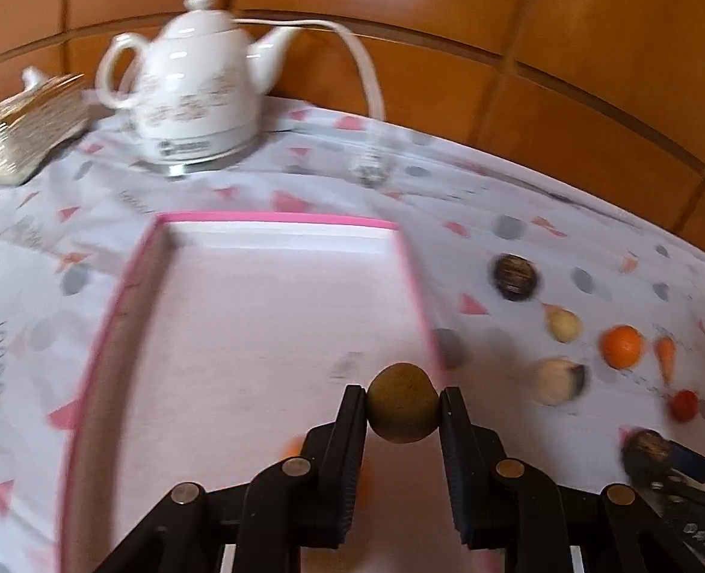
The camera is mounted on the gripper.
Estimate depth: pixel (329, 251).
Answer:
28.3 cm from the camera.
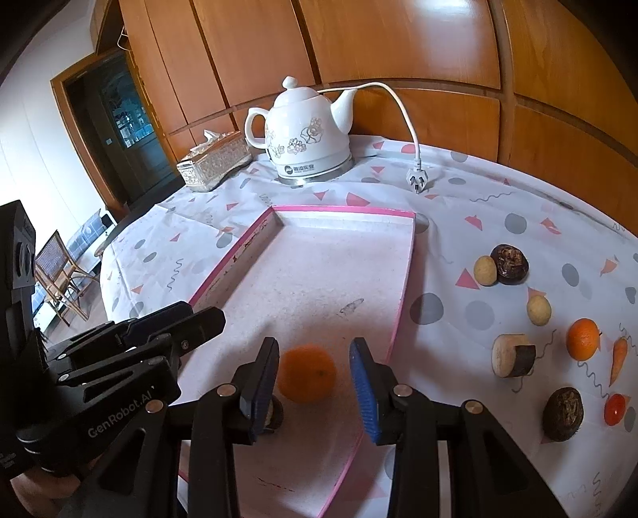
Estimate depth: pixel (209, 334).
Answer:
13.8 cm from the camera.
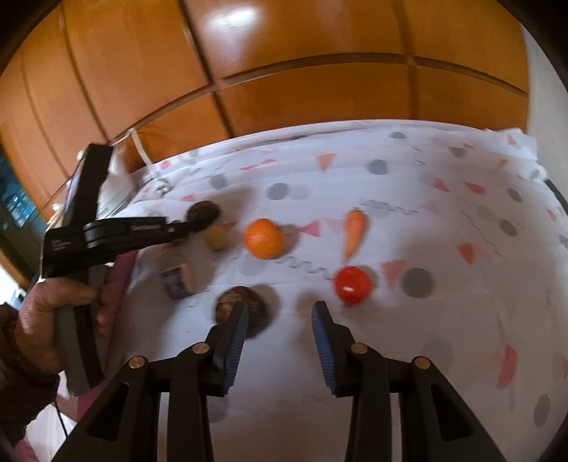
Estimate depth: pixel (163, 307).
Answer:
19.3 cm from the camera.
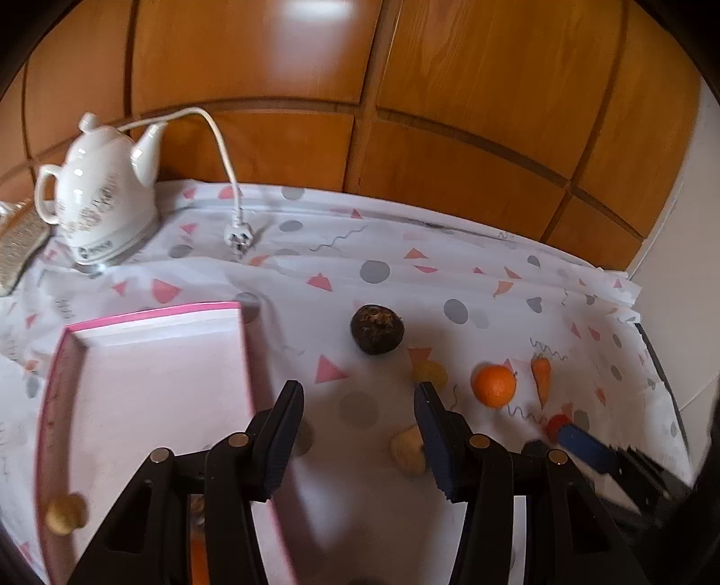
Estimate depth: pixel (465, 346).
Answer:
26.0 cm from the camera.
